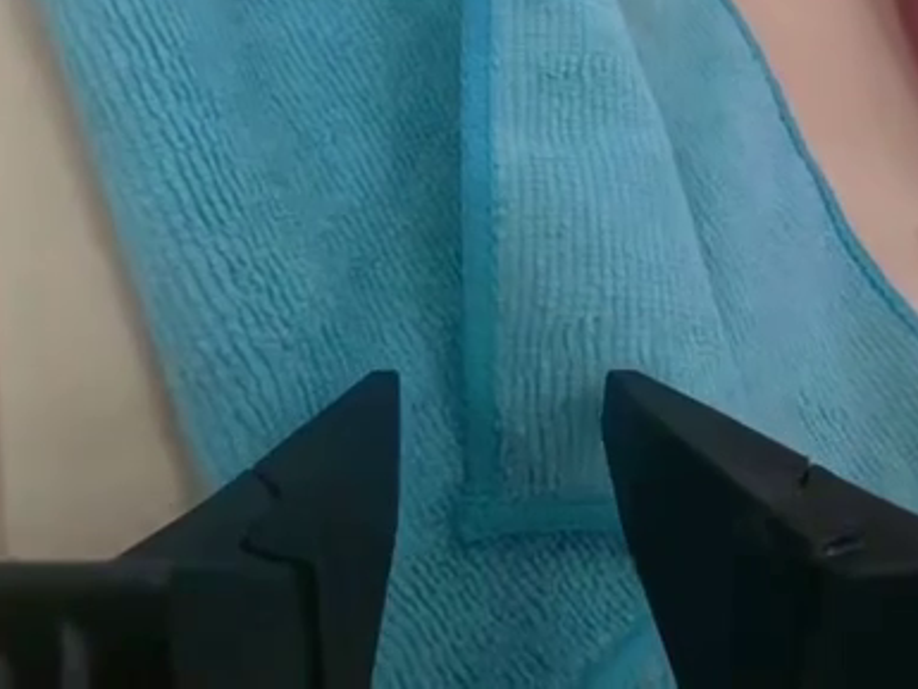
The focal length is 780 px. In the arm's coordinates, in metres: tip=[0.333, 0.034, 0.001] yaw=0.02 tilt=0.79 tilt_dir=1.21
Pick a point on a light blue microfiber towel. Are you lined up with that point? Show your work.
Light blue microfiber towel: pixel (461, 177)
Spot straight below the gripper: (491, 402)
Offset right in the picture: about -0.001 m
Offset up in the picture: about 0.039 m
Picture right, in the arm's axes = (cos(yaw), sin(yaw)) = (cos(0.02), sin(0.02)) = (1.000, 0.020)
Picture up, in the arm's axes = (-sin(yaw), cos(yaw)) = (-0.020, 1.000)
Move = offset right * picture right + offset up * picture up = -0.001 * (1.000, 0.020) + 0.039 * (-0.020, 1.000) = (-0.002, 0.039) m
Goal = tip + move = (0.333, 0.034) + (-0.002, 0.039) = (0.331, 0.073) m
Length of the move = sqrt((-0.002)^2 + 0.039^2) = 0.039 m
Lined up (within 0.02 m)? 0.039 >= 0.02, so no
